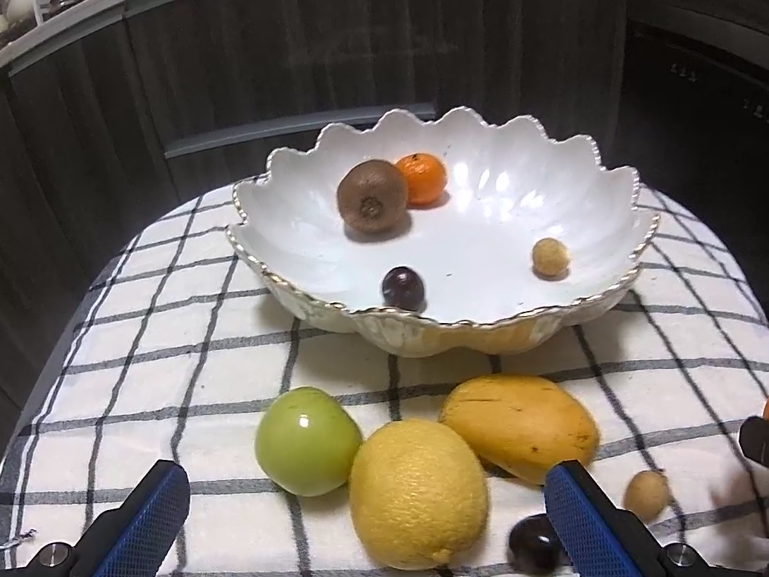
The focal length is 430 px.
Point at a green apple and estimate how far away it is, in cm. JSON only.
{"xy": [307, 439], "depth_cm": 17.1}
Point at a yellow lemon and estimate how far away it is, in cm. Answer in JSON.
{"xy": [416, 483], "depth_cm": 14.3}
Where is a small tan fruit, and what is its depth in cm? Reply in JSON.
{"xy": [648, 493], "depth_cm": 15.5}
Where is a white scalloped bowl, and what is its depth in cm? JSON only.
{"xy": [519, 187], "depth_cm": 34.3}
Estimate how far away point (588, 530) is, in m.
0.080
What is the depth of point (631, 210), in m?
0.241
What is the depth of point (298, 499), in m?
0.194
